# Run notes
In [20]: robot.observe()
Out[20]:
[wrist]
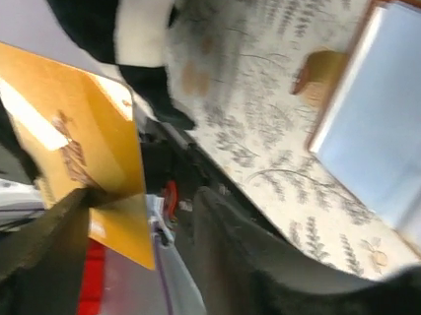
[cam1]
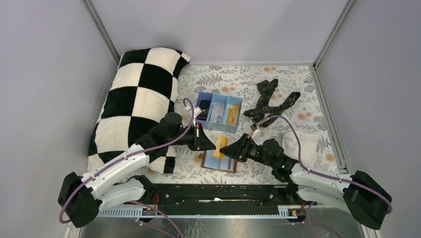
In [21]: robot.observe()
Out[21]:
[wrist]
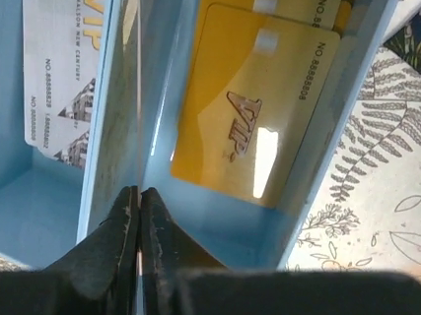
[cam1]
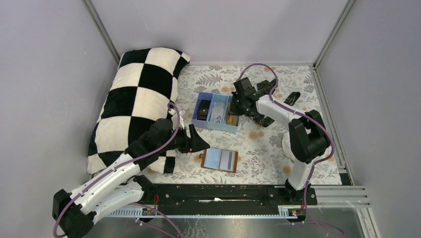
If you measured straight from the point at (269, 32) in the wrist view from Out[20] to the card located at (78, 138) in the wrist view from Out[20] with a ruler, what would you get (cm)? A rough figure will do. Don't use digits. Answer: twenty-five centimetres
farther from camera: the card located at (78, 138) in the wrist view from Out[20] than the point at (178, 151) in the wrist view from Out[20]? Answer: no
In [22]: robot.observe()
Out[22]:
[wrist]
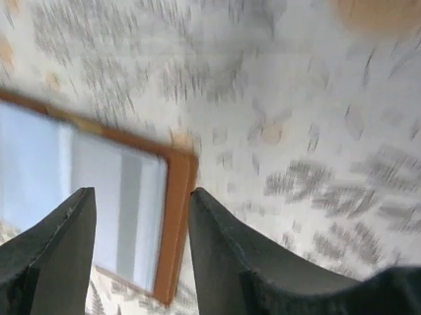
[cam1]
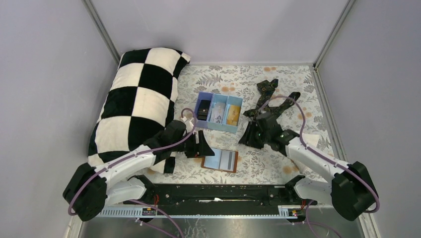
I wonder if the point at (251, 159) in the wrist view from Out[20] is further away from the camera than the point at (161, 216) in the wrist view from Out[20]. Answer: no
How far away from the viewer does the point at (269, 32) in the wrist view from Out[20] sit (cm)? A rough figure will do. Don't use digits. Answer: thirty-four centimetres
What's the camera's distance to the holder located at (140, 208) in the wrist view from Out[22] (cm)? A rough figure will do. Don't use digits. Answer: twenty-four centimetres
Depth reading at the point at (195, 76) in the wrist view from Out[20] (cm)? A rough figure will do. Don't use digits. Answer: forty-six centimetres
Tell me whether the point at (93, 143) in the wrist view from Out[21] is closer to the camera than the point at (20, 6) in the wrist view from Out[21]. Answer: yes
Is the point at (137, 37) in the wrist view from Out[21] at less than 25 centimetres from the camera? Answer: yes
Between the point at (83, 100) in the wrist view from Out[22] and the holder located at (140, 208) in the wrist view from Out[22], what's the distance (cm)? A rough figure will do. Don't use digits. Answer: seven centimetres
